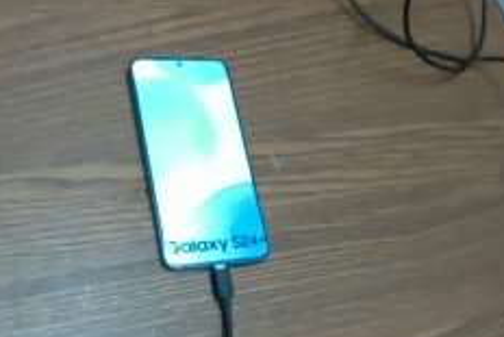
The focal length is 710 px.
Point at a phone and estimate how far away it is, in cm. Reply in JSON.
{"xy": [209, 220], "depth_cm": 47.6}
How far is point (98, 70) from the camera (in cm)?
49.9
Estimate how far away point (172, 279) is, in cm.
46.0
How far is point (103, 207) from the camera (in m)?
0.462
